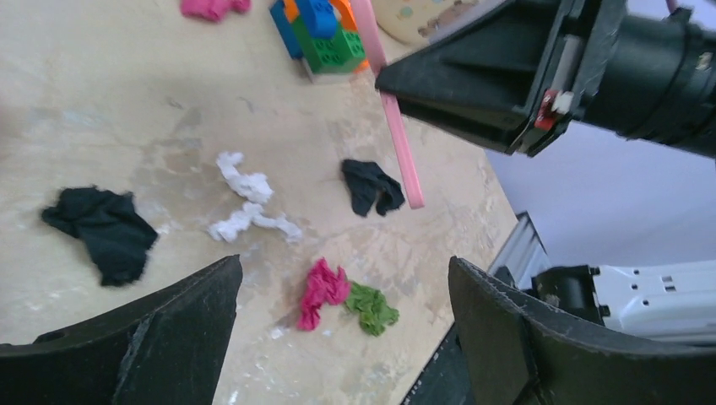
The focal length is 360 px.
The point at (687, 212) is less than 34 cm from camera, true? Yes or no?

no

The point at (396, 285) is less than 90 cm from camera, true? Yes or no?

yes

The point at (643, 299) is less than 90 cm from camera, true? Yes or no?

yes

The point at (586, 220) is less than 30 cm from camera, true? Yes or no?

no

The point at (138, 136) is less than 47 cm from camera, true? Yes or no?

yes

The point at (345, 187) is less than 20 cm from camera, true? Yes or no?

no

